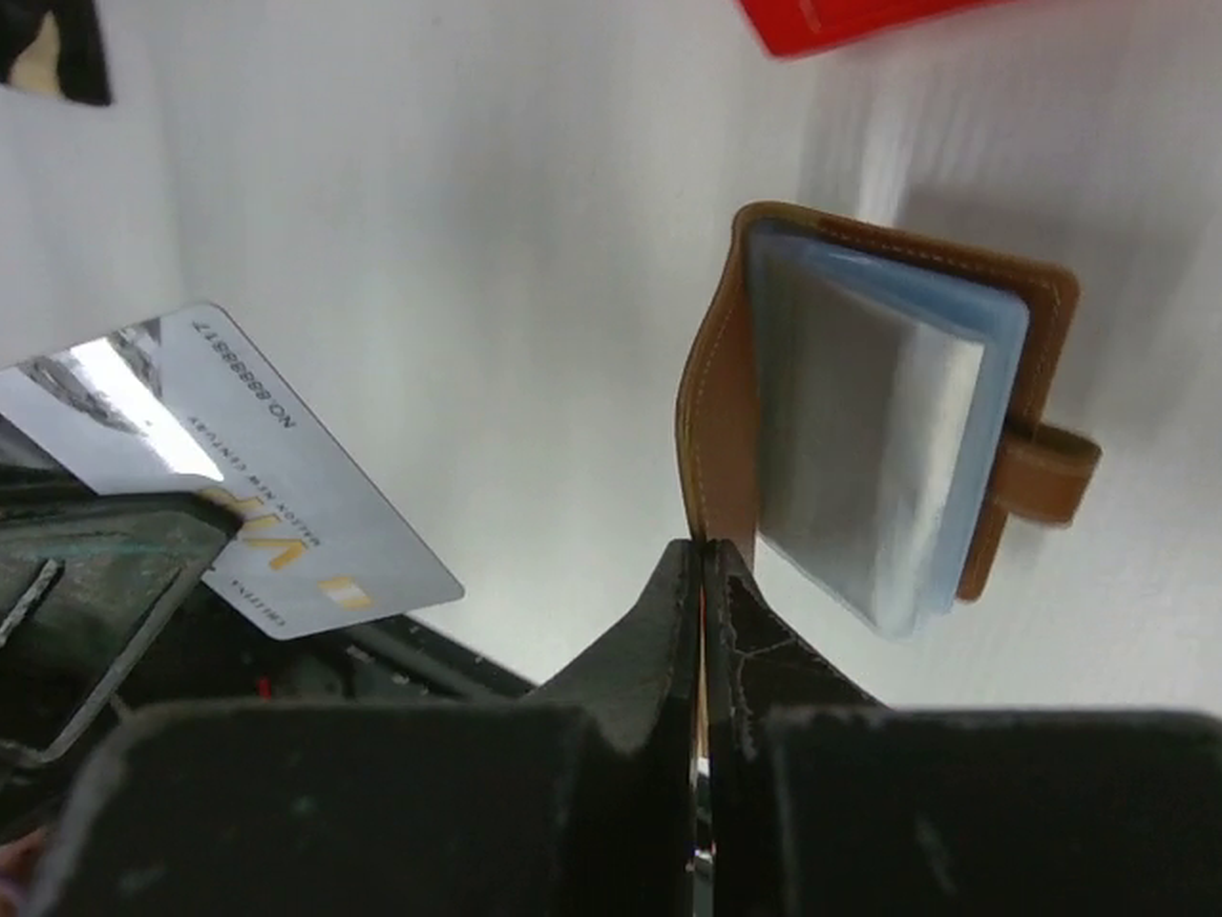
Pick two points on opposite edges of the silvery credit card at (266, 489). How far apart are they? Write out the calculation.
Actual size ≈ 8.4 cm
Edge pixels: (87, 341), (411, 609)
Size in pixels = √((411 - 87)² + (609 - 341)²) = 420 px
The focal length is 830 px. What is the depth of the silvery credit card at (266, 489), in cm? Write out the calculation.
Distance = focal length × actual size / size in pixels = 830 × 8.4 / 420 = 16.6 cm
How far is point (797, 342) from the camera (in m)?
0.185
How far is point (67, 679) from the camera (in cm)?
19.1
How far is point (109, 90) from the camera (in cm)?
40.5
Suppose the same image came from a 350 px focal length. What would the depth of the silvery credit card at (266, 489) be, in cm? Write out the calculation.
Distance = focal length × actual size / size in pixels = 350 × 8.4 / 420 = 7.0 cm
